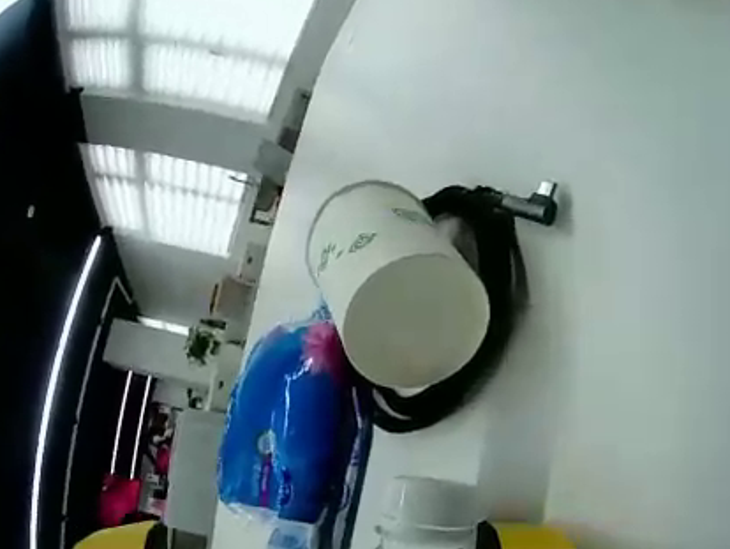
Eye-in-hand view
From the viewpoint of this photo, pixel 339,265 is 6in away.
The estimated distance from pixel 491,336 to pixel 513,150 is 4in.
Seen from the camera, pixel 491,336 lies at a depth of 6in.
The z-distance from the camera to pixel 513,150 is 7in.
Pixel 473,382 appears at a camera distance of 6in.
